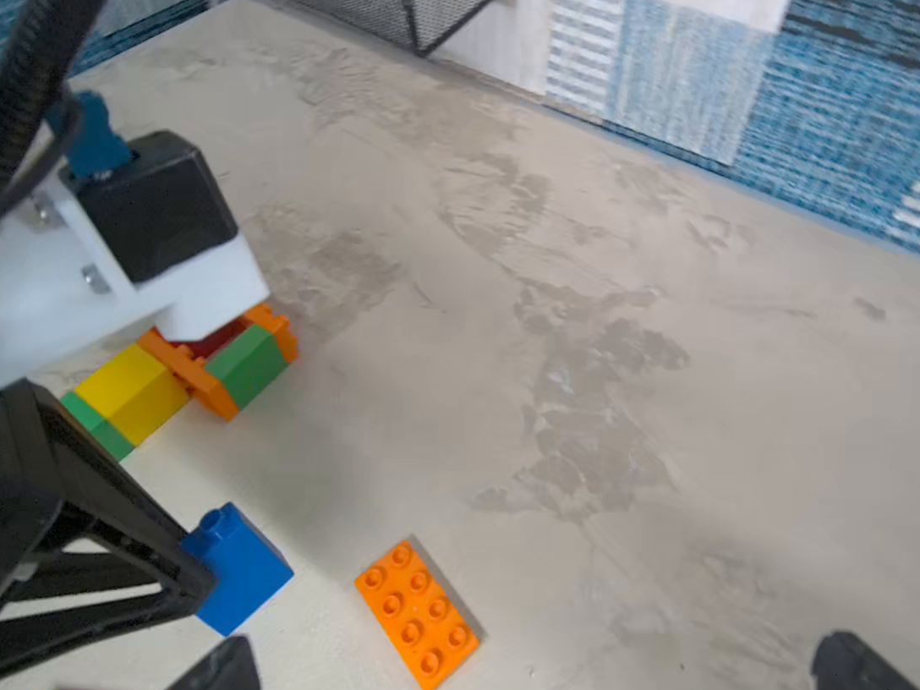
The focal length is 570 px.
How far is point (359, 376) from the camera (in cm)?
37.2
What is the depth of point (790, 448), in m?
0.354
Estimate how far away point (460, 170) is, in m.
0.497
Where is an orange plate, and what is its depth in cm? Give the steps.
Position in the image: (431, 636)
Edges: (378, 562), (454, 669)
Size in pixels = sqrt((454 - 378)**2 + (669 - 562)**2) = 131 px
Real size ~ 6.4 cm
Depth = focal length * real size / size in pixels = 570 * 6.4 / 131 = 27.8 cm
